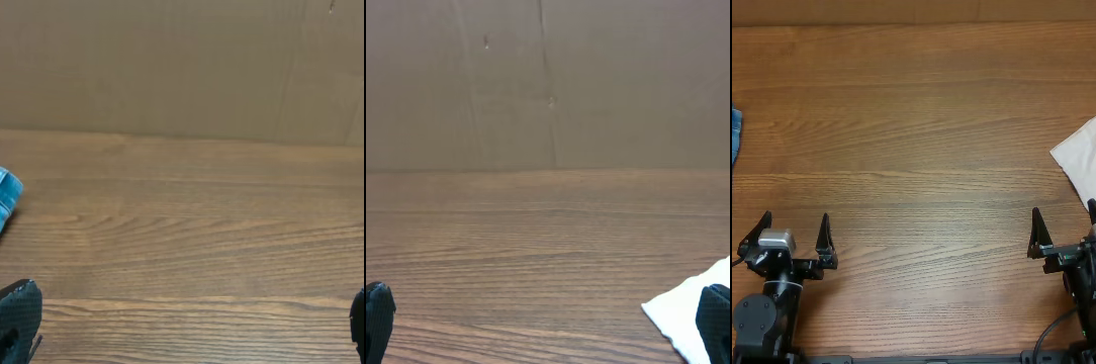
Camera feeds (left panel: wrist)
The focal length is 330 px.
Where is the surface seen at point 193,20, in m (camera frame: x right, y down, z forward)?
(0.019, -0.255, 0.517)

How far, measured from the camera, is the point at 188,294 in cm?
30.2

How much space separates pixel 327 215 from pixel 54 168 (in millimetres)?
389

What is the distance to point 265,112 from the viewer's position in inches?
23.64

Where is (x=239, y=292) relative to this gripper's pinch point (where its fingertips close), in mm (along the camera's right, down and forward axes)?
(50, 71, 212)

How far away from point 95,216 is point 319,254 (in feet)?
0.854

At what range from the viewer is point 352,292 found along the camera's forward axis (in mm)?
313

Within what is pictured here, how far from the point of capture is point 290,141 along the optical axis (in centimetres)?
63.2

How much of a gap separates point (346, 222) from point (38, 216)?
380mm

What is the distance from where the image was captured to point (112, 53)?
1.774 ft

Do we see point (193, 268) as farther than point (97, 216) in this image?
No

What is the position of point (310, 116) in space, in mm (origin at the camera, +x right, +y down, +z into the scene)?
(243, -123, 606)

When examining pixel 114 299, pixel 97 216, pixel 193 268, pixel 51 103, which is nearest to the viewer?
pixel 114 299

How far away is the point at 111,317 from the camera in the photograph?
27.7cm

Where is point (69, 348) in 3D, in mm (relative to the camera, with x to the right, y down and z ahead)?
(-85, 127, 252)

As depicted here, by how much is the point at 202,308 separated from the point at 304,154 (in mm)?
394

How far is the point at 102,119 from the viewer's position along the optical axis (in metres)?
0.601

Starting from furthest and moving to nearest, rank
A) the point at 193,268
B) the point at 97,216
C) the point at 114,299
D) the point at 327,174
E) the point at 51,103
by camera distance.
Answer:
1. the point at 51,103
2. the point at 327,174
3. the point at 97,216
4. the point at 193,268
5. the point at 114,299

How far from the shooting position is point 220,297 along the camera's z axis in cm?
30.2

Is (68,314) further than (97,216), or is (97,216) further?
(97,216)

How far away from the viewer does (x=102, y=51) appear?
54.0cm

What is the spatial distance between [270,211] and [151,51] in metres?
0.324

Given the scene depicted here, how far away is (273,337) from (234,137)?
0.417 m

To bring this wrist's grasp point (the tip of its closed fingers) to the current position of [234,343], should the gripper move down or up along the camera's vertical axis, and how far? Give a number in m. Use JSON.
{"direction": "down", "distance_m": 0.096}

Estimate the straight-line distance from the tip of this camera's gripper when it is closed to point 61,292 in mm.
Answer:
239

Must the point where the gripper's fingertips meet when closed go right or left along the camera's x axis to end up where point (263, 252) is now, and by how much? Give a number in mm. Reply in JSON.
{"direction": "right", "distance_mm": 86}

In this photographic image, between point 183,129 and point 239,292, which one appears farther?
point 183,129
